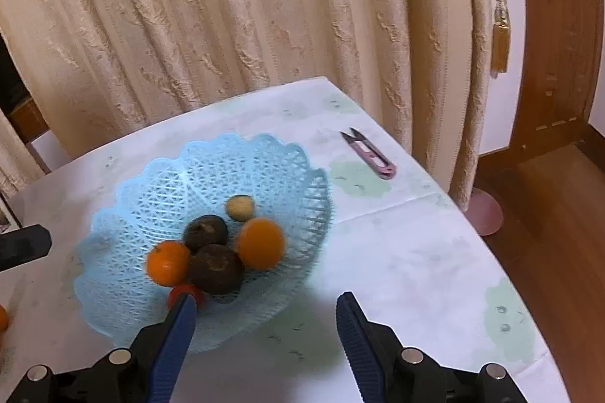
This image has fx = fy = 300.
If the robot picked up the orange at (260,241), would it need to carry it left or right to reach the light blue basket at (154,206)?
left
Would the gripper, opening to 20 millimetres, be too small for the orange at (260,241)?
yes
